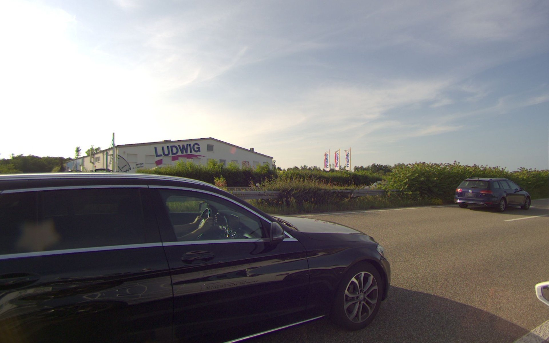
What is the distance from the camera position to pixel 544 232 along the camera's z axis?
7628mm

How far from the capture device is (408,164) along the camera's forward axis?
15.7 meters

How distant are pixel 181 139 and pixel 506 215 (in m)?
45.0

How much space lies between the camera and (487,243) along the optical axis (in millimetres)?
6247

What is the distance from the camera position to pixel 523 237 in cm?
695

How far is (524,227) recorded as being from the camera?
330 inches

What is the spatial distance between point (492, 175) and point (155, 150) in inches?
1678

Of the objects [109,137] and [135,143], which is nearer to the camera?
[109,137]

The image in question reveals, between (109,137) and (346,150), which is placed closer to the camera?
(109,137)

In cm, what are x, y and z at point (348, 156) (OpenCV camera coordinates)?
(1319, -303, 5194)

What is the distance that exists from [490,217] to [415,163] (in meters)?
6.62

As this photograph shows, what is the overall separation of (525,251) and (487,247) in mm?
683

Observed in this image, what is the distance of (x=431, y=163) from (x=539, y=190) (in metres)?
13.8

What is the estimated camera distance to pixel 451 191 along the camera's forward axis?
12.2m

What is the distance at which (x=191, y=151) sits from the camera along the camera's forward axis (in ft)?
160

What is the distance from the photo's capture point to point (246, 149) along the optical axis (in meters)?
56.9

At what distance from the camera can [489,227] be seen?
8170 millimetres

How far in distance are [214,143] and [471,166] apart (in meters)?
41.5

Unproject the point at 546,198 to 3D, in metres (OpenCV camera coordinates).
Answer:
(18.56, 1.63, 19.38)

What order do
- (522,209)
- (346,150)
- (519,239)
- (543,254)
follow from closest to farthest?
(543,254) → (519,239) → (522,209) → (346,150)

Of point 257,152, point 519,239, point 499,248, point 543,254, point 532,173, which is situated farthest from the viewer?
point 257,152

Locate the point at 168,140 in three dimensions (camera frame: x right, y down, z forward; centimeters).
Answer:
(-1775, -520, 4615)

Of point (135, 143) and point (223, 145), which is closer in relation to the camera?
point (135, 143)
